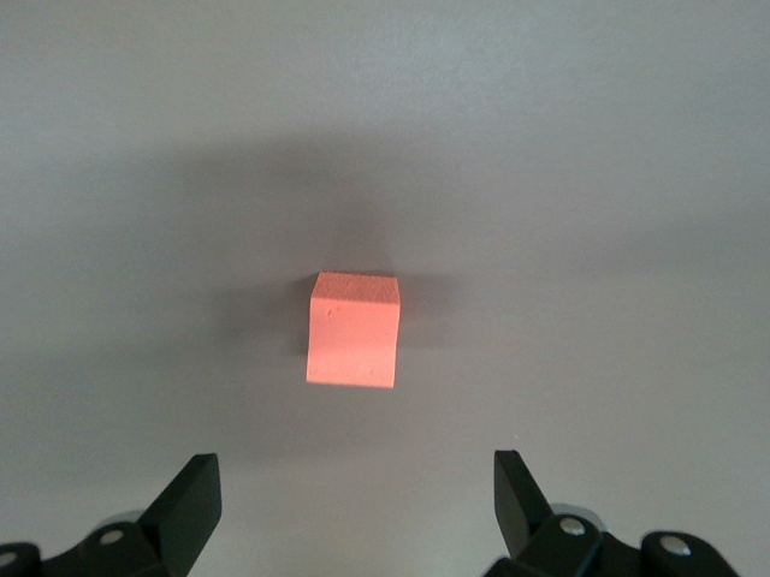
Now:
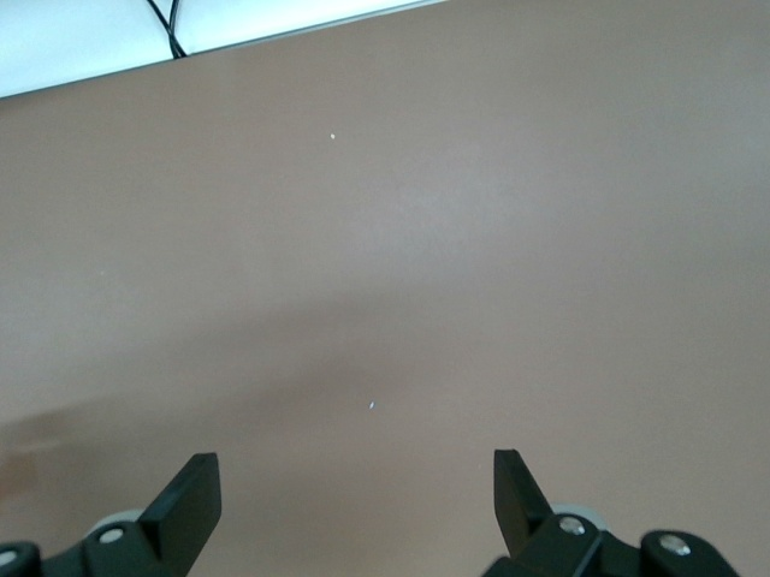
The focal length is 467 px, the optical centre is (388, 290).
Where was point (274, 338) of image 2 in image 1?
[210, 210]
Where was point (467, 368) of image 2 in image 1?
[524, 297]
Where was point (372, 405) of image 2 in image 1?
hidden
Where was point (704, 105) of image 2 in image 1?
out of view
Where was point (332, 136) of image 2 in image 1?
out of view
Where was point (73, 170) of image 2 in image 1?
out of view
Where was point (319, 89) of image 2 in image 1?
out of view
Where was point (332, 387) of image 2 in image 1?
[304, 301]
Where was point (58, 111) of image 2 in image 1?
out of view
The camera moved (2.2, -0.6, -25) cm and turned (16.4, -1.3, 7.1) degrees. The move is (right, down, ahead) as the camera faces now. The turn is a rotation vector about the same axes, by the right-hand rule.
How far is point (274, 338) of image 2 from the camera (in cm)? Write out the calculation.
Same point in image 1: (210, 210)
Lens distortion: small
Without the rotation = (210, 210) rotated by (-16.4, 1.3, -7.1) degrees = (222, 366)
Shift in x = 222 - 274 = -52 px
Pixels from centre = 222 - 388 = -166 px
Depth = (focal length * move right - pixels from centre * move ahead) / shift = (467 * 2.2 - (-166) * (-25)) / (-52) = (1027.4 - 4150) / (-52) = -3122.6 / (-52) = 60.0 cm
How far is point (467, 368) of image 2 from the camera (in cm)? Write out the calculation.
Same point in image 1: (524, 297)
Lens distortion: small
Without the rotation = (524, 297) rotated by (-16.4, 1.3, -7.1) degrees = (550, 416)
Shift in x = 550 - 467 = 83 px
Pixels from centre = 550 - 388 = 162 px
Depth = (focal length * move right - pixels from centre * move ahead) / shift = (467 * 2.2 - 162 * (-25)) / 83 = (1027.4 - (-4050)) / 83 = 5077.4 / 83 = 61.2 cm
